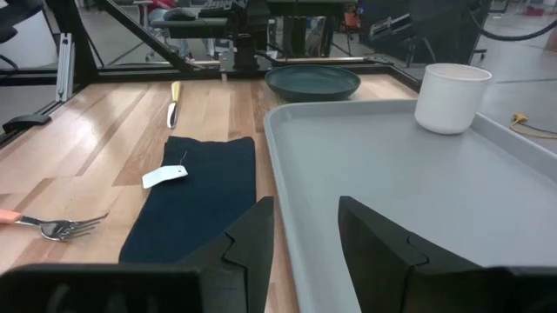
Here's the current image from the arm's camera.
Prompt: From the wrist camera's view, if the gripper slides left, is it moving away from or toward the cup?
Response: away from

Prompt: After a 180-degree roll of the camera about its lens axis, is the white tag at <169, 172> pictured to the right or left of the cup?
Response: right

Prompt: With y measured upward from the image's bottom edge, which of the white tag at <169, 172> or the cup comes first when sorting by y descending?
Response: the cup

